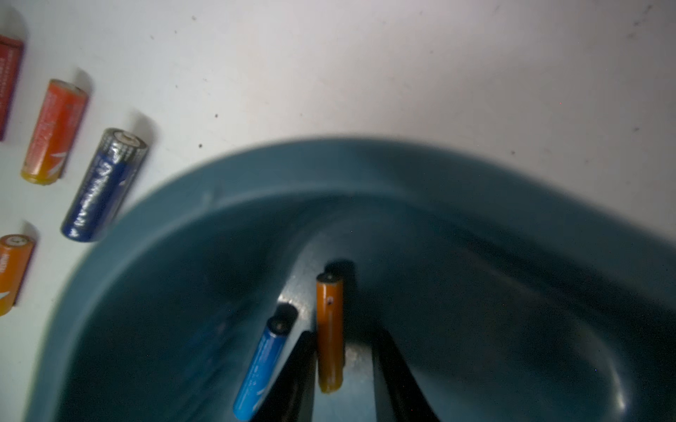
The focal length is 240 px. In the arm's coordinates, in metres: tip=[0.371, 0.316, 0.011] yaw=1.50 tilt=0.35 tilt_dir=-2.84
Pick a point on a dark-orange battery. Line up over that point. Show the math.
Dark-orange battery: pixel (330, 329)
Going straight down, the gripper lands at: (339, 345)
Gap right in the picture ≈ -0.002 m
Gap up in the picture ≈ 0.012 m
Picture right, in the arm's axes = (cos(yaw), sin(yaw)) = (cos(1.50), sin(1.50)) = (0.071, 0.997)
Picture up, in the arm's axes = (-sin(yaw), cos(yaw)) = (-0.997, 0.071)
Move = gap right * picture right + gap up * picture up = -0.002 * (0.071, 0.997) + 0.012 * (-0.997, 0.071) = (-0.012, -0.001) m
New position = tip + move = (0.371, 0.316) + (-0.012, -0.001) = (0.359, 0.315) m
Length of the move = sqrt((-0.012)^2 + (-0.001)^2) = 0.012 m
Lined up before the move (within 0.02 m)? 0.012 < 0.02, so yes
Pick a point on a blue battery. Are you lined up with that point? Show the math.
Blue battery: pixel (261, 368)
Going straight down, the gripper lands at: (339, 345)
Gap right in the picture ≈ -0.031 m
Gap up in the picture ≈ -0.007 m
Picture right, in the arm's axes = (cos(yaw), sin(yaw)) = (cos(1.50), sin(1.50)) = (0.071, 0.997)
Picture up, in the arm's axes = (-sin(yaw), cos(yaw)) = (-0.997, 0.071)
Move = gap right * picture right + gap up * picture up = -0.031 * (0.071, 0.997) + (-0.007) * (-0.997, 0.071) = (0.005, -0.031) m
New position = tip + move = (0.371, 0.316) + (0.005, -0.031) = (0.376, 0.285) m
Length of the move = sqrt(0.005^2 + (-0.031)^2) = 0.031 m
Lined up (within 0.02 m)? 0.031 >= 0.02, so no
